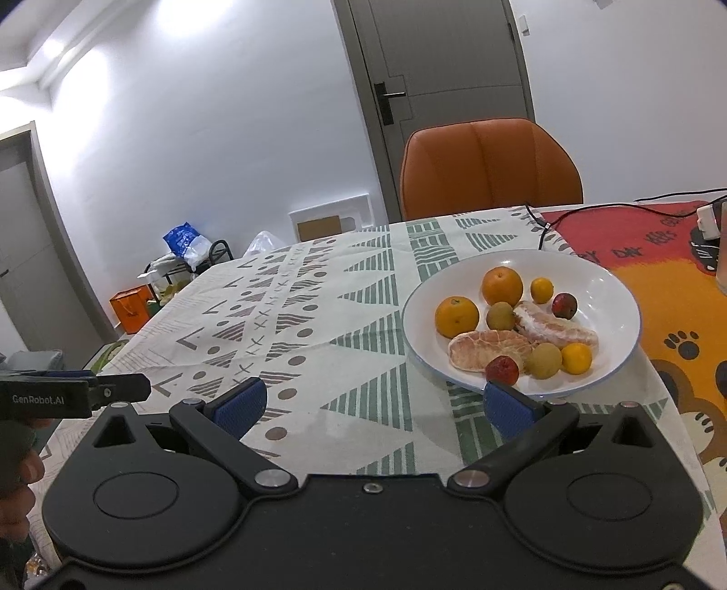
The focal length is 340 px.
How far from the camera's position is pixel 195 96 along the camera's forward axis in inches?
59.24

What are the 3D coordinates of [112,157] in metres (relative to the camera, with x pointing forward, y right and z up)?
(1.682, -1.816, 0.985)

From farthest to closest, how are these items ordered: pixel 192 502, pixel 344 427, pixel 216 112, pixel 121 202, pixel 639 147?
pixel 121 202, pixel 216 112, pixel 639 147, pixel 344 427, pixel 192 502

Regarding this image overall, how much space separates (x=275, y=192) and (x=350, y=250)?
4.736 feet

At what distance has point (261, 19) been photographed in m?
1.278

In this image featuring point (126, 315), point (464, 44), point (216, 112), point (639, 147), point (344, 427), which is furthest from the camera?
point (126, 315)

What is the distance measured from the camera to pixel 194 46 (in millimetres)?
1340

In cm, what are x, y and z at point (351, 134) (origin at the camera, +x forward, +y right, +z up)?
(161.0, -11.1, 85.2)

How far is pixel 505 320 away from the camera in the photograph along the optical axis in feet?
0.902

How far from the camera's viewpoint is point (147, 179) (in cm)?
177.0

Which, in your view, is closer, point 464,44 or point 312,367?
point 312,367

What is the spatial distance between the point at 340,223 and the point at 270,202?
0.430 m

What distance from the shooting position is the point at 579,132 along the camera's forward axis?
1.063 m

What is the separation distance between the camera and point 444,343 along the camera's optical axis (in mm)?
286

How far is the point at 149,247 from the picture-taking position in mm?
2018

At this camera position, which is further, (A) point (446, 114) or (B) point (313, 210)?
(B) point (313, 210)

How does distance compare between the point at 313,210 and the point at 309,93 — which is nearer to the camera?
the point at 309,93

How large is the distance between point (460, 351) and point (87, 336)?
9.861 feet

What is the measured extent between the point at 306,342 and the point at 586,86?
1.291m

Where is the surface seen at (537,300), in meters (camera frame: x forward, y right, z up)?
(0.304, 0.160, -0.001)

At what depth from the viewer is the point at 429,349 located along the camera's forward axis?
26.7 cm

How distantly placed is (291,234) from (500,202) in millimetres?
1360

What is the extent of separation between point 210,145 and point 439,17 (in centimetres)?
144.4
